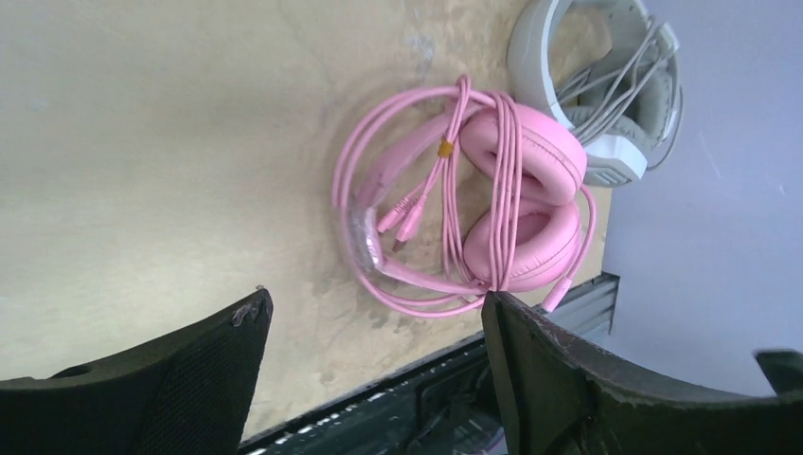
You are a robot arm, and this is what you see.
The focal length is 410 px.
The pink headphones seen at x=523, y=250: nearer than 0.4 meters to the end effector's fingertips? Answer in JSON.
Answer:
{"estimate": true}
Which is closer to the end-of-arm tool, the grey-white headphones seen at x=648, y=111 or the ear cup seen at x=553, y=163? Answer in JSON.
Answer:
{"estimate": "ear cup"}
